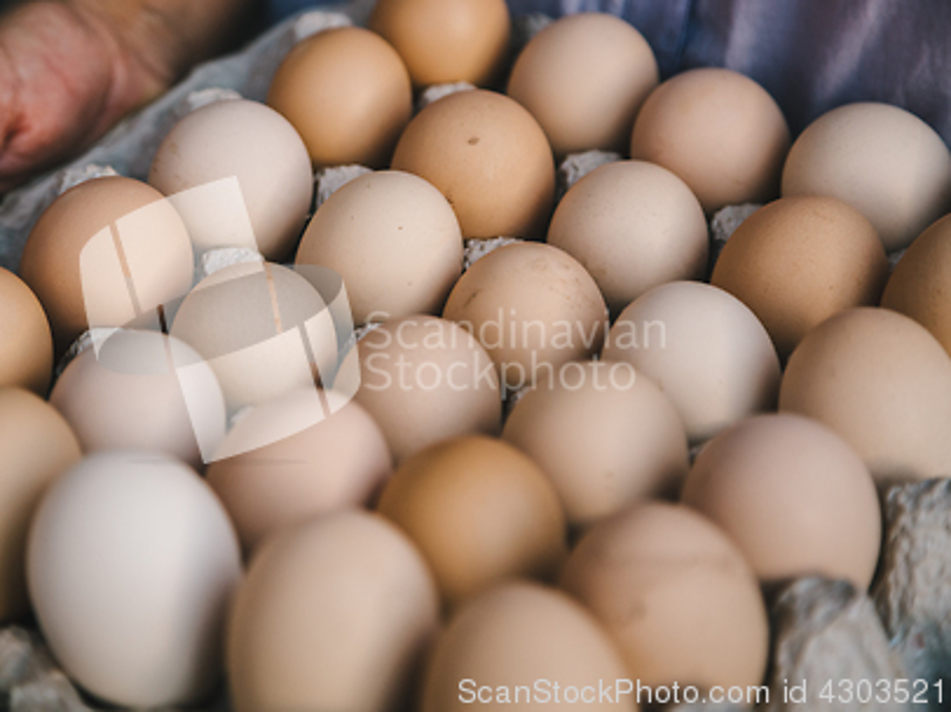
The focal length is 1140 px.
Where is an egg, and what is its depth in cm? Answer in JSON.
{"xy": [134, 579], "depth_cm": 22.4}
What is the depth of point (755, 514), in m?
0.237
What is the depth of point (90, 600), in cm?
22.4
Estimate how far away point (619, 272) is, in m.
0.316
